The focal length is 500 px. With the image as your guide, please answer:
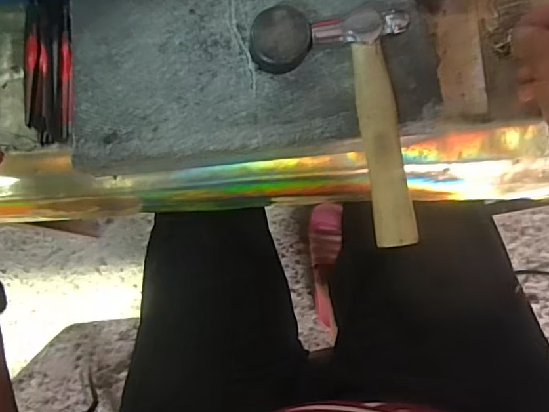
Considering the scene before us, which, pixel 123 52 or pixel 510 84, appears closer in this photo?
pixel 123 52

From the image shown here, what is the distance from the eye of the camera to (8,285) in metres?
0.840

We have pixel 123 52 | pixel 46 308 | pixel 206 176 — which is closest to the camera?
pixel 123 52

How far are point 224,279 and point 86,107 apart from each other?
7.92 inches

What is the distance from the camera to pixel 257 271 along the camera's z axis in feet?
1.498

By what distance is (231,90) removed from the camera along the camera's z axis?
1.111ft

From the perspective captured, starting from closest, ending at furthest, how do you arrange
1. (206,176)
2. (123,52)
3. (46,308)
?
(123,52)
(206,176)
(46,308)

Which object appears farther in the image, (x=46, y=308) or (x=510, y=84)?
(x=46, y=308)

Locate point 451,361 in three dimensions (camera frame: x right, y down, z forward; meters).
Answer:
(0.134, 0.124, 0.416)

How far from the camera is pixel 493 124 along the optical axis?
16.14 inches

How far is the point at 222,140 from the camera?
335 millimetres

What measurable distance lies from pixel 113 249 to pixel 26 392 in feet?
1.000

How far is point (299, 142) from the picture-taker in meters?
0.342

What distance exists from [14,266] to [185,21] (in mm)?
704

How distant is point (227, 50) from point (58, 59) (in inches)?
5.49

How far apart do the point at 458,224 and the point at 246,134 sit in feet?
0.653

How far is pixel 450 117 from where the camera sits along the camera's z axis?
411 mm

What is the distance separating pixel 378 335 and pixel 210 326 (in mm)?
146

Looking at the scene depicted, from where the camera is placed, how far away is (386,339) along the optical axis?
0.443 meters

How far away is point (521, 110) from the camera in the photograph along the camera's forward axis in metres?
0.406

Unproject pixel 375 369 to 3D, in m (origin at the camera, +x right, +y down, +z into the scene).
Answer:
(0.081, 0.140, 0.439)

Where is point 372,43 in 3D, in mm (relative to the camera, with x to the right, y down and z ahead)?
(58, -102, 334)
